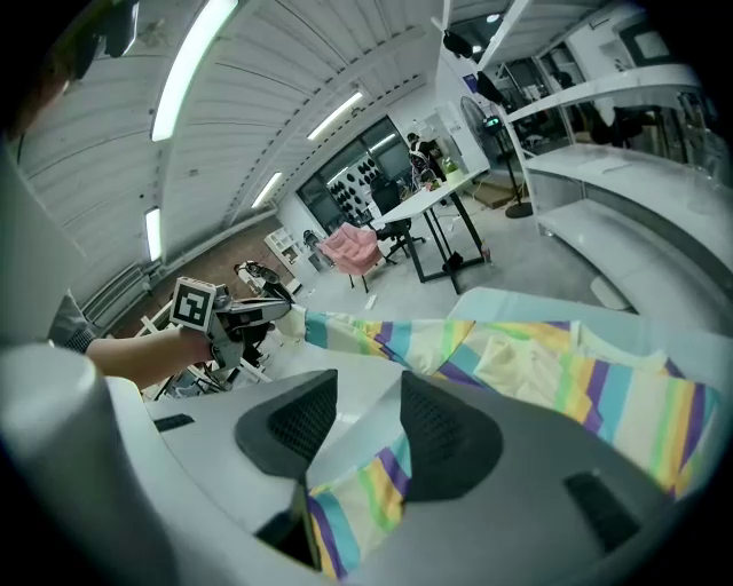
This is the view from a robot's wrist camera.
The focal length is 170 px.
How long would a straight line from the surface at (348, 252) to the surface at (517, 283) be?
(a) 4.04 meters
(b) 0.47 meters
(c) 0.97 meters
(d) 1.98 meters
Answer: (d) 1.98 meters
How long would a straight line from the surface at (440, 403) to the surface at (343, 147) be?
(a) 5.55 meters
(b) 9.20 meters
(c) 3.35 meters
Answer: (a) 5.55 meters
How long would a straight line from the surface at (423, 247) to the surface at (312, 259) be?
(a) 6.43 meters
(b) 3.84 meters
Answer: (b) 3.84 meters
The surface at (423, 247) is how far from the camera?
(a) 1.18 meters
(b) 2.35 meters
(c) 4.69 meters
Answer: (b) 2.35 meters
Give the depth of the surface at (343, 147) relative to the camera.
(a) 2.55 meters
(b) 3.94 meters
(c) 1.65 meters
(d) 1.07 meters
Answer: (b) 3.94 meters
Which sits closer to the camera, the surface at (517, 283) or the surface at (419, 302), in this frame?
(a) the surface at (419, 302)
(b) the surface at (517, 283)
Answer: (b) the surface at (517, 283)
